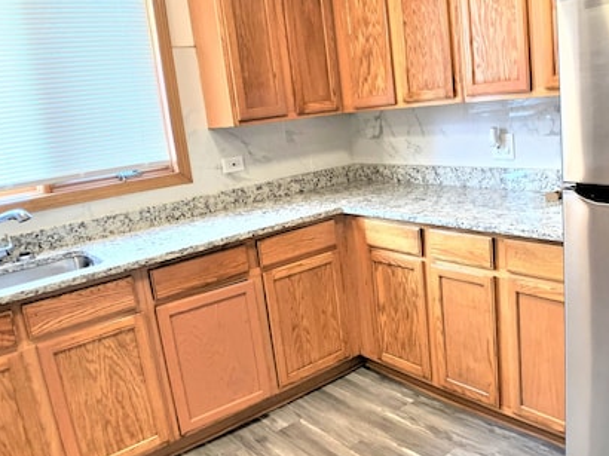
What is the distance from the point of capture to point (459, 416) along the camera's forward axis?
8.04ft

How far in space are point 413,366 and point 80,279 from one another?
145 centimetres

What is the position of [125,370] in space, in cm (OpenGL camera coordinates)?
(-68, -55, -231)

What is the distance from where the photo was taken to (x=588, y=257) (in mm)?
1576

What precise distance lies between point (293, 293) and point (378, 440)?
0.75 m

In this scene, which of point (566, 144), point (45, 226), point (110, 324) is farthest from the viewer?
point (45, 226)

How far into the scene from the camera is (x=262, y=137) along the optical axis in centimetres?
319

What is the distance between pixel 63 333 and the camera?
217cm

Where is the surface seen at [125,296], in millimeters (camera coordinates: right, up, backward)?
(-669, -259, -2279)

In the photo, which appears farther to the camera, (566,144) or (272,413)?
(272,413)

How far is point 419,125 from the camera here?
305cm

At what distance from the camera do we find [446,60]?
2.44 meters

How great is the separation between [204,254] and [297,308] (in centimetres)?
55

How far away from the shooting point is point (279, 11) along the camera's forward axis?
283cm

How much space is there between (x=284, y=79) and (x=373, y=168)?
0.83 meters

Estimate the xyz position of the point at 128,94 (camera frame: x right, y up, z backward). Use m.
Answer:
(-0.82, 0.63, -2.84)

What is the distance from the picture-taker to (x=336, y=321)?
2.85 meters

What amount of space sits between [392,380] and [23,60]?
2.21 m

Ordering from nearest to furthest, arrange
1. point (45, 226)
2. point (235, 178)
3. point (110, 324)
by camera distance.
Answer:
1. point (110, 324)
2. point (45, 226)
3. point (235, 178)

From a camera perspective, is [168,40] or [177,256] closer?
[177,256]

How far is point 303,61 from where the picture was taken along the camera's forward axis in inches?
116

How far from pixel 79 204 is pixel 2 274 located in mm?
434
